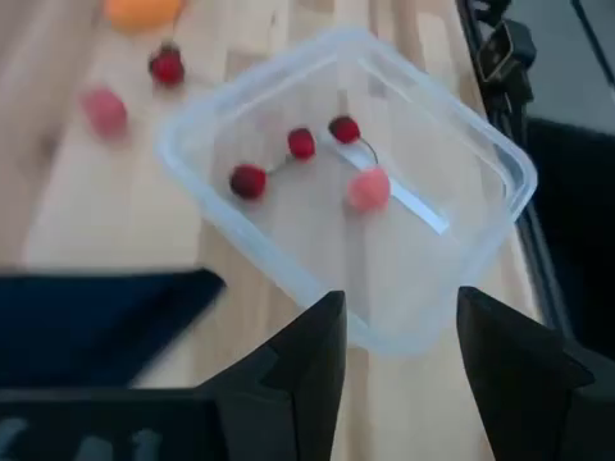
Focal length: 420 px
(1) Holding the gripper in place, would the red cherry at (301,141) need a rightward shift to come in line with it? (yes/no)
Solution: yes
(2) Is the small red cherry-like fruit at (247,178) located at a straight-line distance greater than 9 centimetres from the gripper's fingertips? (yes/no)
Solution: yes
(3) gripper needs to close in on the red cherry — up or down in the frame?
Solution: up
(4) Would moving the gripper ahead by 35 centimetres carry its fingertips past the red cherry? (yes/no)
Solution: yes
